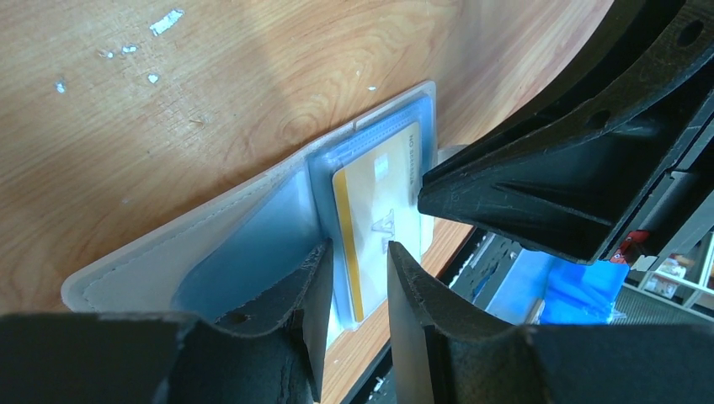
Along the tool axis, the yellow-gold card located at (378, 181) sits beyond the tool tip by 24 mm.
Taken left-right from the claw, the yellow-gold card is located 8 mm to the right.
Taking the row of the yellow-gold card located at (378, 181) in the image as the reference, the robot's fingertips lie below it.
